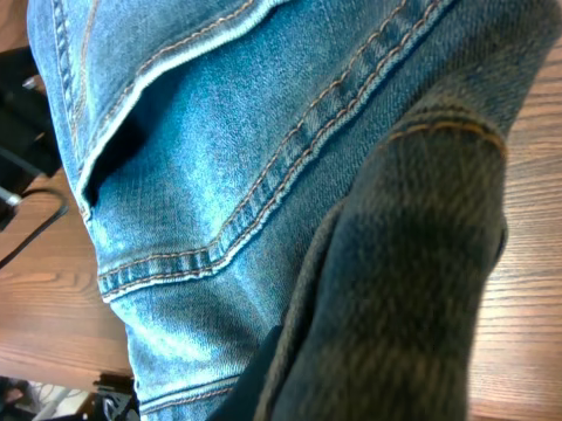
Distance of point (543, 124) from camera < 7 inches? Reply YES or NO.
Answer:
NO
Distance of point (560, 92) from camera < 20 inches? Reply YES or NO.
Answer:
YES
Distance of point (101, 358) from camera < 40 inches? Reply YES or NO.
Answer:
YES
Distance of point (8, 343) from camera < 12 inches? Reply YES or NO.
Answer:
NO
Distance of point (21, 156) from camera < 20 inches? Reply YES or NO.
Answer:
YES
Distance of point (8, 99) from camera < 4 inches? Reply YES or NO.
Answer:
NO
